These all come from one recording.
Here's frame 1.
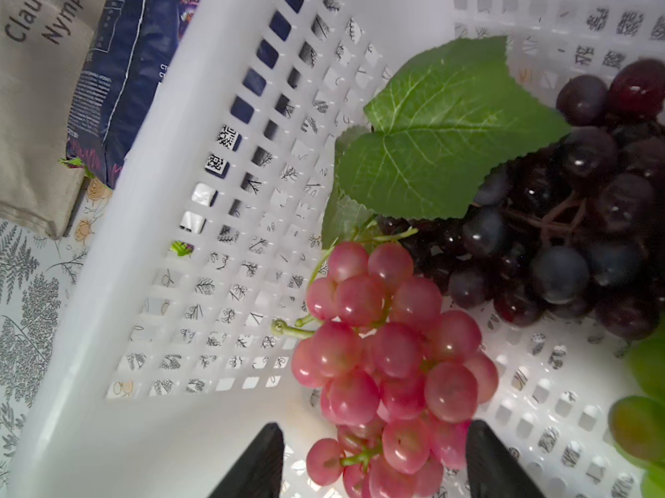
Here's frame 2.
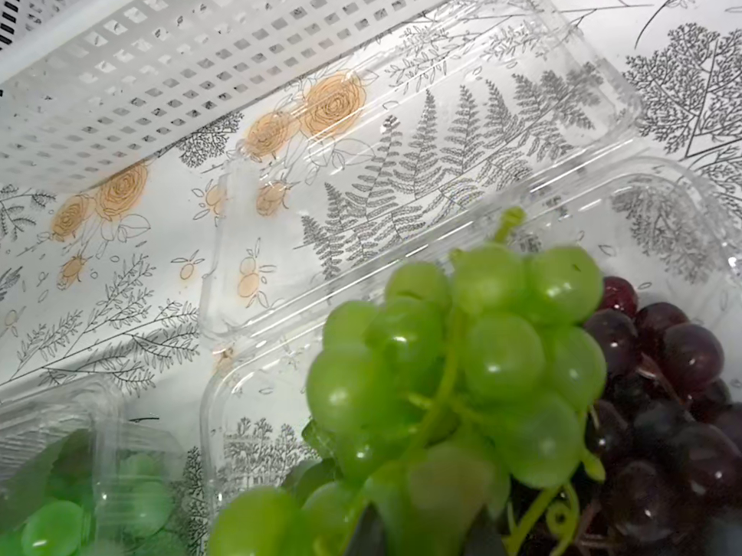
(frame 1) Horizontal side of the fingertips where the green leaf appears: right
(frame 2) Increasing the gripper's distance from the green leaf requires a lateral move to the right.
